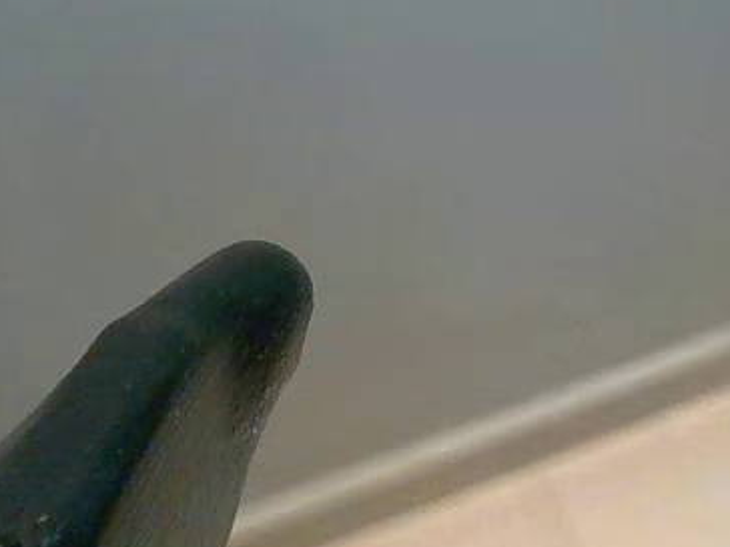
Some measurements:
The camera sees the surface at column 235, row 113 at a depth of 441 mm.
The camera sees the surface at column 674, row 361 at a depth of 805 mm.
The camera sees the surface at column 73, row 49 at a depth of 395 mm.
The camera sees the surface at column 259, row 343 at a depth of 92 mm.
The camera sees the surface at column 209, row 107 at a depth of 435 mm.
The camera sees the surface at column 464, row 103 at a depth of 476 mm.
